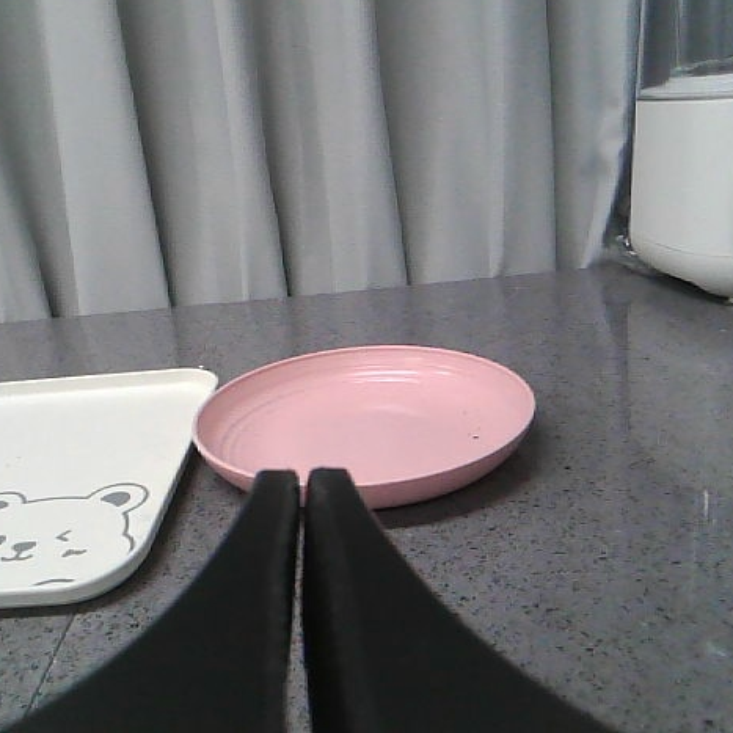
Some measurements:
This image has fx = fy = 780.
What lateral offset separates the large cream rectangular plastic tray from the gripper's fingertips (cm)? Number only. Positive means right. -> -16.7
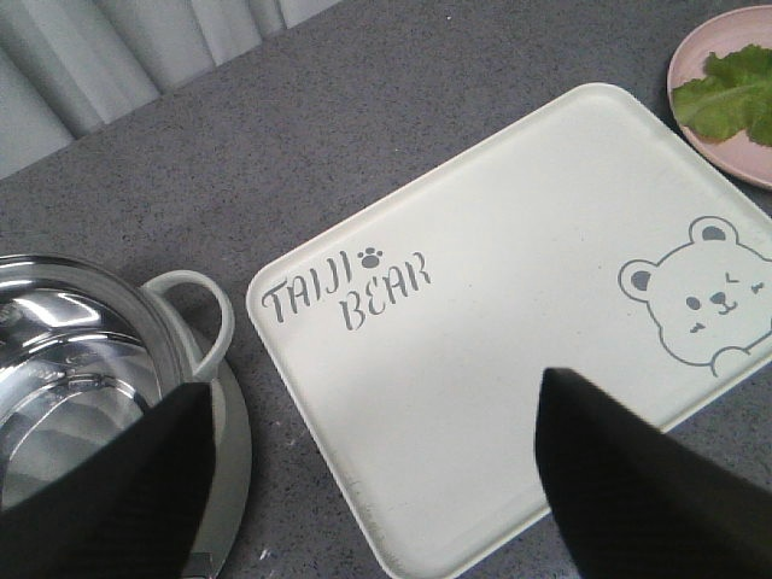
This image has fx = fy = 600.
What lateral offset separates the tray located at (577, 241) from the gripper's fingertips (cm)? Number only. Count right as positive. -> +16.9
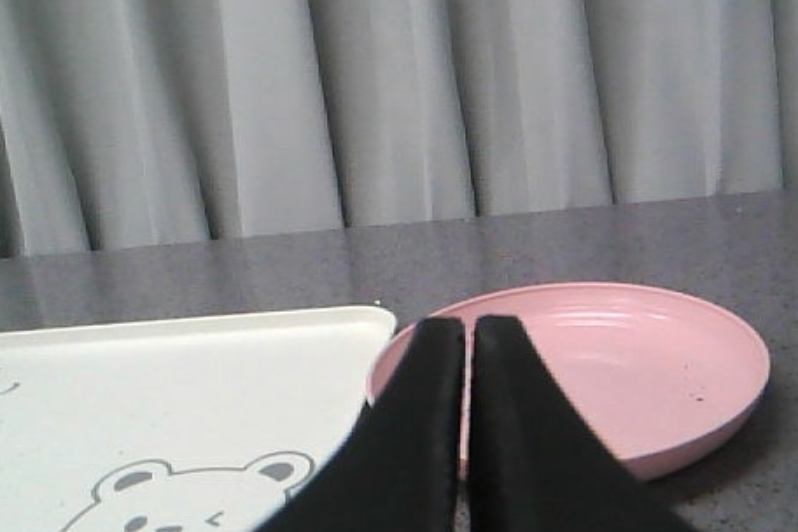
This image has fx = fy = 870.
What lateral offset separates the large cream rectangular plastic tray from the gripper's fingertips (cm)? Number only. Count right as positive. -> -18.6
